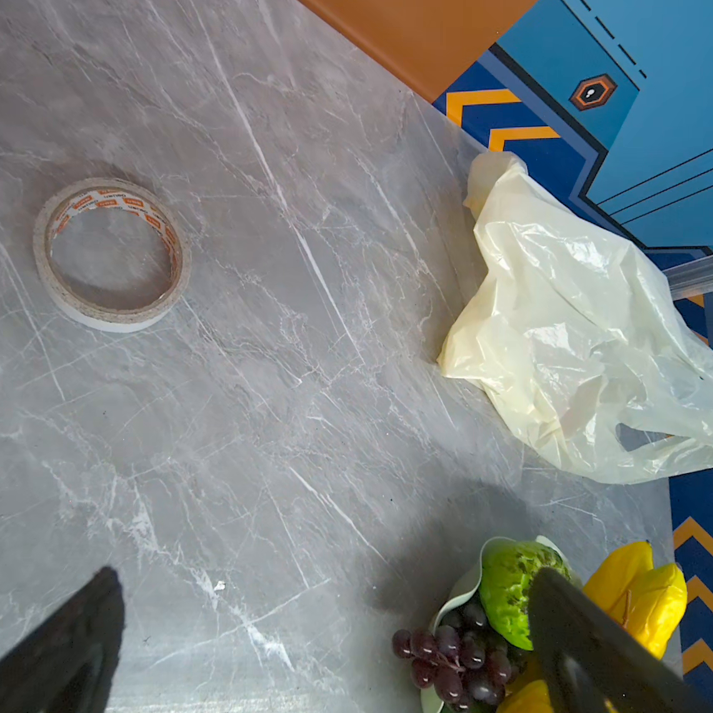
Is the tape roll too wide for the fingers, given they open to 5 centimetres? True or false? true
To be centred horizontally in the shot, must the bumpy green fruit seen at (512, 566) move to the right or to the left? left
Toward which side of the frame must the bumpy green fruit seen at (512, 566) be moved to get to the tape roll? Say left or right. left
